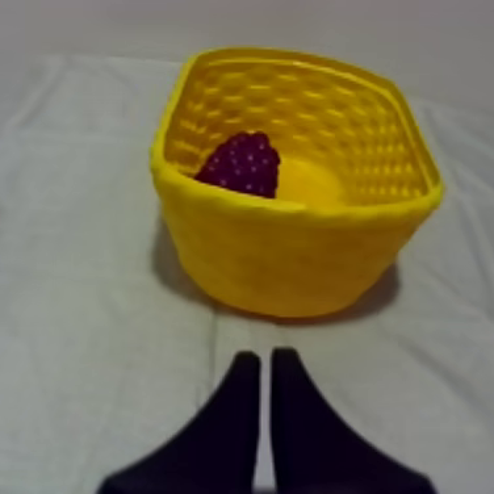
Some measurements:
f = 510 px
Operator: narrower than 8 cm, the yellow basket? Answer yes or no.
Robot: No
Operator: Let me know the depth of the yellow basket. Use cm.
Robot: Depth: 28.9 cm.
